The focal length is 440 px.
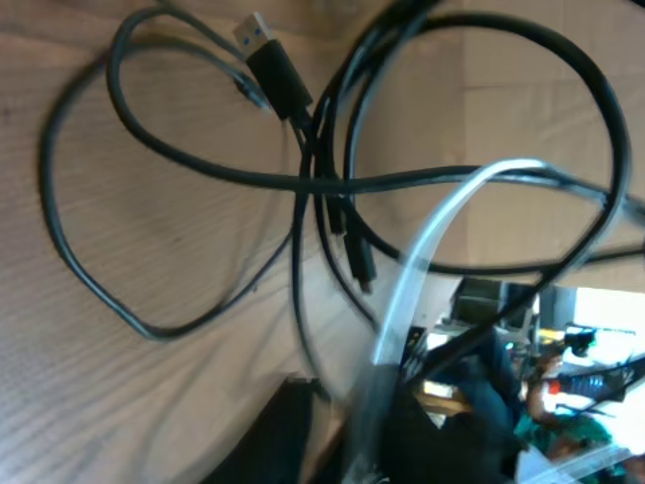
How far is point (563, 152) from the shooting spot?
78.4 centimetres

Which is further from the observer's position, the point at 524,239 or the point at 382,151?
the point at 524,239

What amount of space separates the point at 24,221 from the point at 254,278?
0.532ft

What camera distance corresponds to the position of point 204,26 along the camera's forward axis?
269 mm

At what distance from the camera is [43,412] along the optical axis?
0.674 ft

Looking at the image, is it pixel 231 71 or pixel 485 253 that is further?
pixel 485 253

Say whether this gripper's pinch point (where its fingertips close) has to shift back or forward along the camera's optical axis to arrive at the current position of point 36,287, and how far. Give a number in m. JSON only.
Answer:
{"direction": "forward", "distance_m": 0.104}

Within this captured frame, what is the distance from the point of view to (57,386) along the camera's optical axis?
0.210 metres

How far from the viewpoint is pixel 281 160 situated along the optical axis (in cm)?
34.7

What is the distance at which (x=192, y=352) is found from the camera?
28.2 centimetres

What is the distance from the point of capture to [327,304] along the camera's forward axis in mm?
428

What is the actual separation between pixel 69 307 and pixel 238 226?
0.124 m

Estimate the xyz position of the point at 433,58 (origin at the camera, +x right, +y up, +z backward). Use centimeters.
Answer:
(17.0, 28.1, -65.8)

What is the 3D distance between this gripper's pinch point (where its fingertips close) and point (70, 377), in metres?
0.176

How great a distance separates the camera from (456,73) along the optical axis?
769 mm

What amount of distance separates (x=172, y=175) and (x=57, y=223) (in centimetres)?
7.1

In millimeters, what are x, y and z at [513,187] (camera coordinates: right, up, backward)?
(384, 109, -854)

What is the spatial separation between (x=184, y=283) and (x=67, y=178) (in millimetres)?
92

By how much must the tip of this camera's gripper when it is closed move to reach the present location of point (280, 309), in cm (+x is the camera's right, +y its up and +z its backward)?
(-3.8, -2.2, -26.6)

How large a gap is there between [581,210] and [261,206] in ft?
2.368

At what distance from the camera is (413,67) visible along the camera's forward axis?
0.586 m

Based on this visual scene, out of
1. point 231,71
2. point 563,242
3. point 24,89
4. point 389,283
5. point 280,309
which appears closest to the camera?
point 24,89

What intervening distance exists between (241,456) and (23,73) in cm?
19.8

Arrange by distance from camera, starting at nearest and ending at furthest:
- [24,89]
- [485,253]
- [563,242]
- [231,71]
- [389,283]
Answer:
[24,89] → [231,71] → [389,283] → [563,242] → [485,253]

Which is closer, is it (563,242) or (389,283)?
(389,283)

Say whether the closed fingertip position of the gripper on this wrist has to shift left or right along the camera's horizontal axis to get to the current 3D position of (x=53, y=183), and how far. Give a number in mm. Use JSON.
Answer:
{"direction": "left", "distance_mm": 125}

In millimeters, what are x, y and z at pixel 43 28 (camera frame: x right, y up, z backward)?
(-120, 92, -193)
